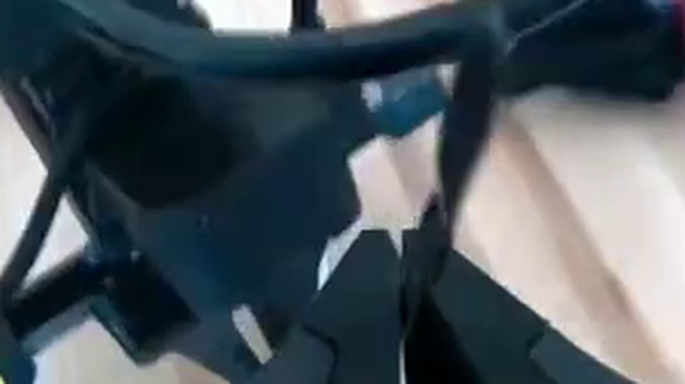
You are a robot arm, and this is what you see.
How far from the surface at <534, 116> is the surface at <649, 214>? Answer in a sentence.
The surface at <649, 214> and the surface at <534, 116> are 8 cm apart.
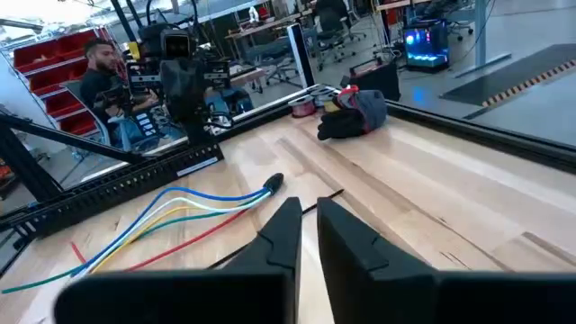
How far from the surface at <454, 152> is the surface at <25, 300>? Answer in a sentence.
The surface at <25, 300> and the surface at <454, 152> are 62 cm apart.
